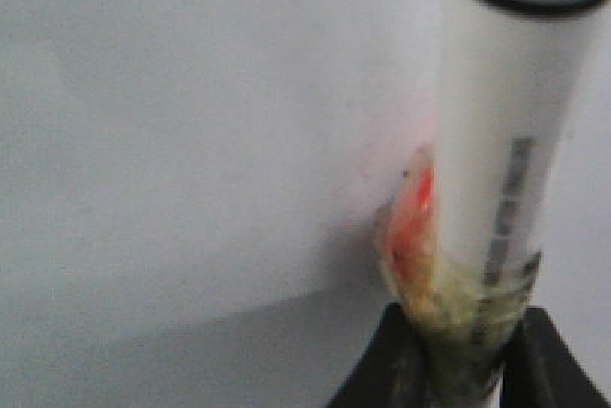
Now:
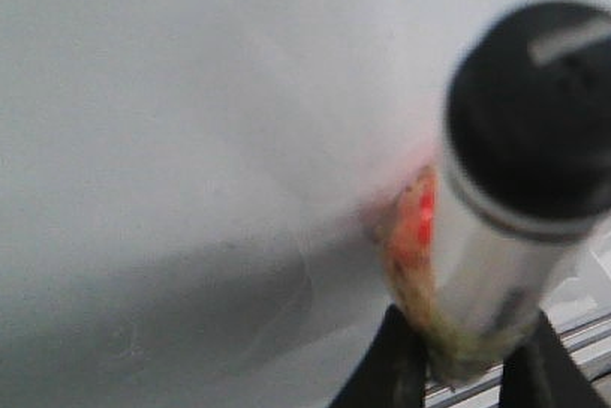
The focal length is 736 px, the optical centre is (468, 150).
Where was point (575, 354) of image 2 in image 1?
out of view
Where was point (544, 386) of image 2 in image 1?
on the gripper
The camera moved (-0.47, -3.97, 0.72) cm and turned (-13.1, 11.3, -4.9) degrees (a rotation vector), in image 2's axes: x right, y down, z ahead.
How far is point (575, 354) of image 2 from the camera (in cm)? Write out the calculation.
Match in image 1: out of view, so can't triangulate
Estimated depth ≈ 33.1 cm
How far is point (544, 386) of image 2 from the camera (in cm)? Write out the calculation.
Match in image 1: it moves with the camera, so can't triangulate
Estimated depth ≈ 8.8 cm
